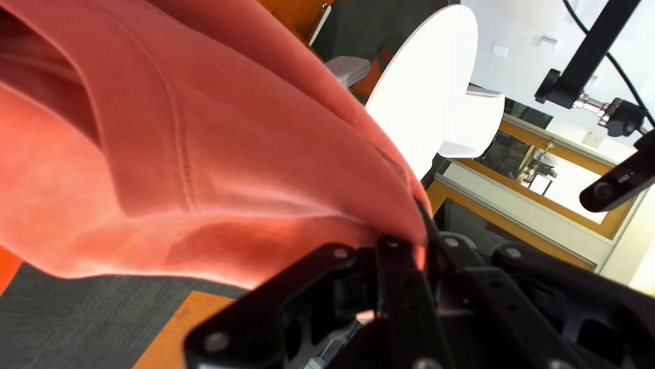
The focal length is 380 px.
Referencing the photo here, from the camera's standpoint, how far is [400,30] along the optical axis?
7.616ft

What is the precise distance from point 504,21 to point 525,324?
2.81 m

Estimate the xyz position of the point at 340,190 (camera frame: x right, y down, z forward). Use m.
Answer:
(0.004, 0.002, 0.139)

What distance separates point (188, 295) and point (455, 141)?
1688 millimetres

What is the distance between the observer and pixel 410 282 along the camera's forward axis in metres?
0.10

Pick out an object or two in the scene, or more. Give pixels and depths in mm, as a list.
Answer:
- sweatshirt (204, 133): 141 mm

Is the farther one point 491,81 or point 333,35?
point 491,81

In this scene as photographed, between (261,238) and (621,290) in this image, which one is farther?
(261,238)

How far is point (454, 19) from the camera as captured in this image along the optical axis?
1216mm

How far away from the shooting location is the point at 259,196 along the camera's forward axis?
0.468 ft

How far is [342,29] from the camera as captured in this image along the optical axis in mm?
1910

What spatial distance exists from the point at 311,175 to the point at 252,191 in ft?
0.08

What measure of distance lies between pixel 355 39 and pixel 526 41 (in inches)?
47.90

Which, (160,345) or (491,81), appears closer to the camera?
(160,345)

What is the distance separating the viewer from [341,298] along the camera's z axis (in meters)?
0.12

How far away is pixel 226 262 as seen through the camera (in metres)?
0.17

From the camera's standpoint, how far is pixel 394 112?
1.22 meters

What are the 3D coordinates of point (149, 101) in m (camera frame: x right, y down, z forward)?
(-0.068, -0.032, 0.141)
